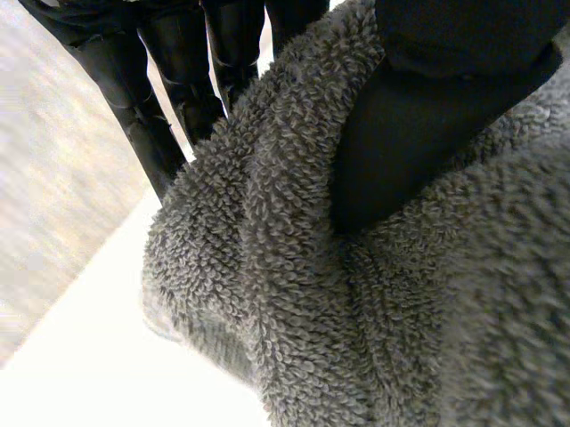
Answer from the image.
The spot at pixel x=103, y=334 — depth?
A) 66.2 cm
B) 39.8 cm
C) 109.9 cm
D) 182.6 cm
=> B
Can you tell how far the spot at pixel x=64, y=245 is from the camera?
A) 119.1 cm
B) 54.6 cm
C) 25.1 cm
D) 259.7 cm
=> B
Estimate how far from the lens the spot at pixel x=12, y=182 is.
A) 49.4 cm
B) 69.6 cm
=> A
